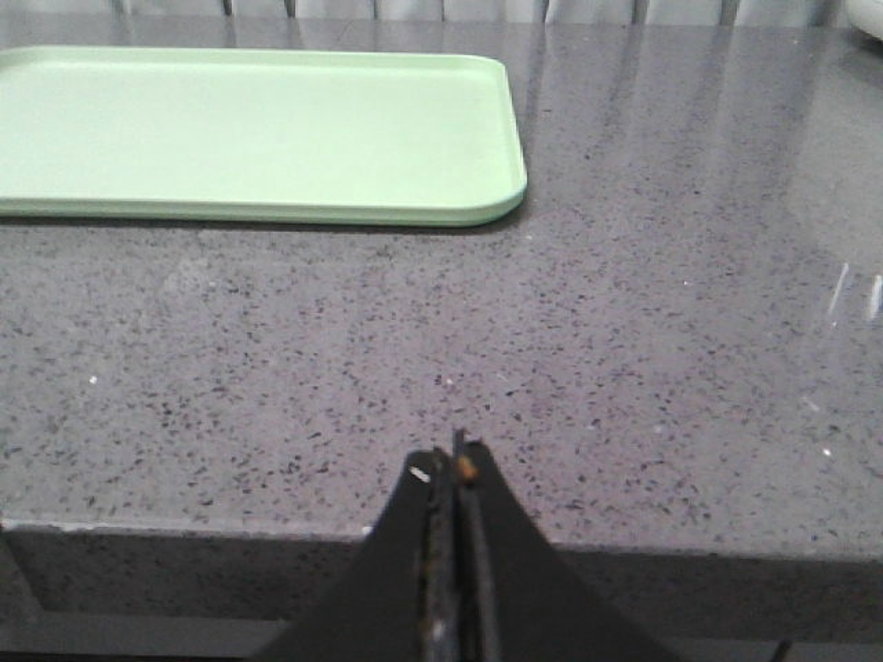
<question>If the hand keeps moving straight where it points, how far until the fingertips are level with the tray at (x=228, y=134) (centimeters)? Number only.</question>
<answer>30.5</answer>
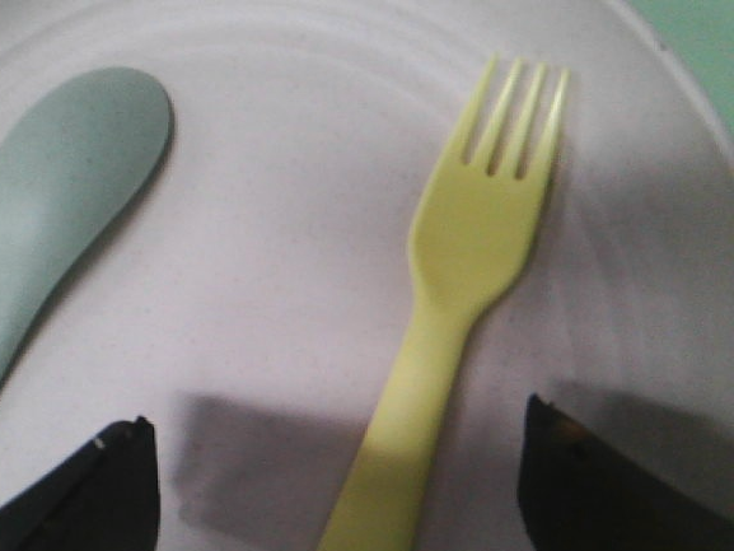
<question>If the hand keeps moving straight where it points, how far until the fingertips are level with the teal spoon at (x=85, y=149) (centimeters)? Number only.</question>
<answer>4.6</answer>
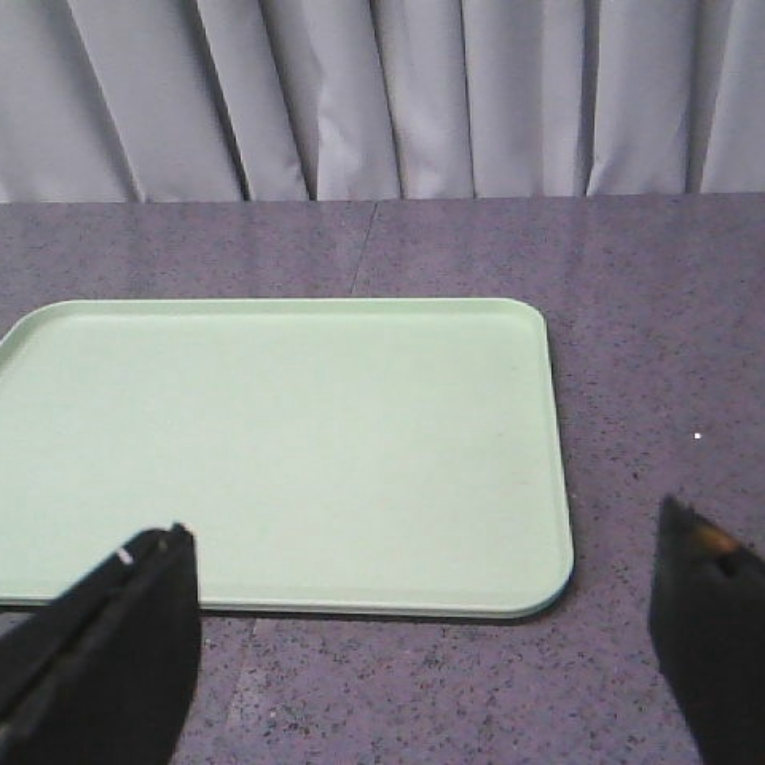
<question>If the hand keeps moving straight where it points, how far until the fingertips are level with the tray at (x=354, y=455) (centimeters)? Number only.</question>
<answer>29.9</answer>
